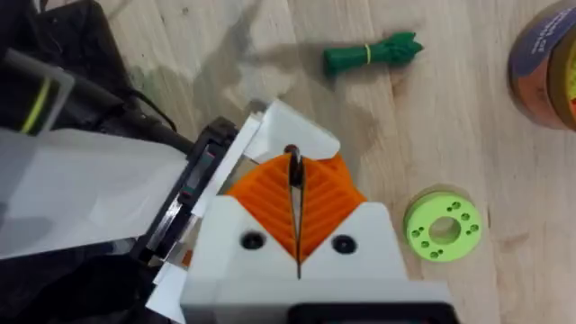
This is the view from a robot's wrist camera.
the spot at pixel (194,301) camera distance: 9.4 cm.
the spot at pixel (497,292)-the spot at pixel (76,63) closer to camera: The spot at pixel (76,63).
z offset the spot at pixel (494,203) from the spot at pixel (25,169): 28.0 cm.
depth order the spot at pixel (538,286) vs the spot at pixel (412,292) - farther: The spot at pixel (538,286).
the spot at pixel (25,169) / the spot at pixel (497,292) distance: 52.4 cm.
